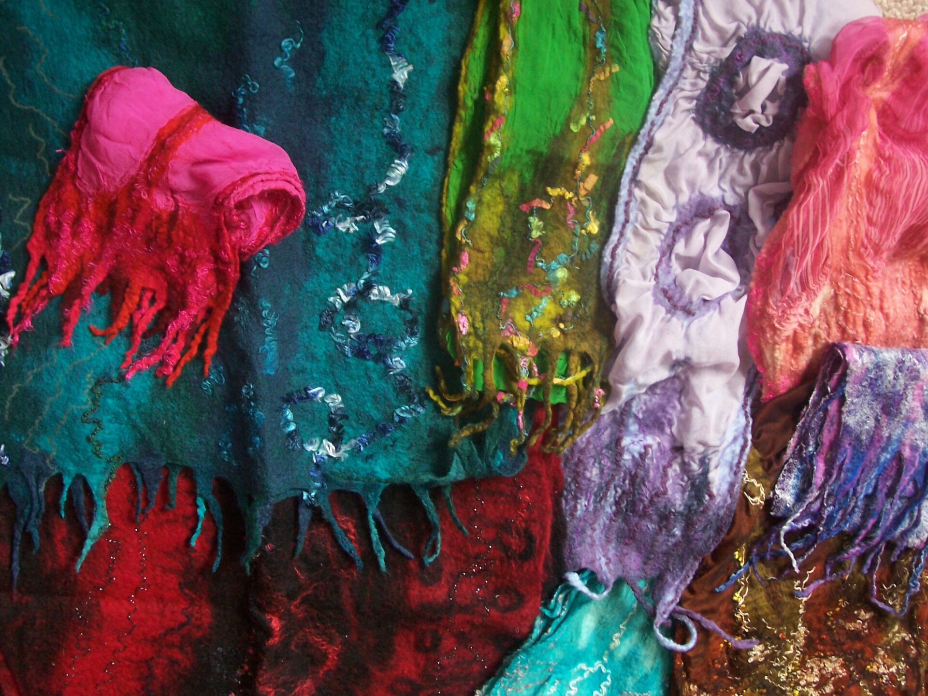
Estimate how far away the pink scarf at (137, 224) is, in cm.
131.5
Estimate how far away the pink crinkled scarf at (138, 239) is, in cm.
131.5
